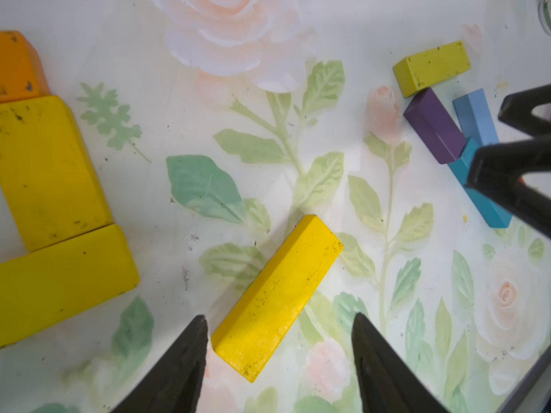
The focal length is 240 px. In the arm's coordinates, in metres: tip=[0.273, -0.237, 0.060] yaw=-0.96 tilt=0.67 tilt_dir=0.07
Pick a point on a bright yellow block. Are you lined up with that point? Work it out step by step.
Bright yellow block: pixel (12, 299)
Going straight down, the gripper lands at: (255, 298)
Offset right in the image ≈ -0.101 m
Offset up in the image ≈ 0.011 m
Image right, in the arm's axes = (cos(yaw), sin(yaw)) = (cos(-0.96), sin(-0.96)) = (0.574, -0.819)
Image up, in the arm's axes = (-sin(yaw), cos(yaw)) = (0.819, 0.574)
Move = offset right * image right + offset up * image up = -0.101 * (0.574, -0.819) + 0.011 * (0.819, 0.574) = (-0.049, 0.089) m
Goal = tip + move = (0.273, -0.237) + (-0.049, 0.089) = (0.224, -0.148) m
Distance to move = sqrt((-0.049)^2 + 0.089^2) = 0.102 m
Lined up (within 0.02 m)? 0.102 >= 0.02, so no
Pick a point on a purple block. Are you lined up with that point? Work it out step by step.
Purple block: pixel (427, 115)
Going straight down, the gripper lands at: (255, 298)
Offset right in the image ≈ 0.153 m
Offset up in the image ≈ 0.125 m
Image right, in the arm's axes = (cos(yaw), sin(yaw)) = (cos(-0.96), sin(-0.96)) = (0.574, -0.819)
Image up, in the arm's axes = (-sin(yaw), cos(yaw)) = (0.819, 0.574)
Move = offset right * image right + offset up * image up = 0.153 * (0.574, -0.819) + 0.125 * (0.819, 0.574) = (0.190, -0.054) m
Goal = tip + move = (0.273, -0.237) + (0.190, -0.054) = (0.463, -0.291) m
Distance to move = sqrt(0.190^2 + (-0.054)^2) = 0.198 m
Lined up (within 0.02 m)? 0.198 >= 0.02, so no
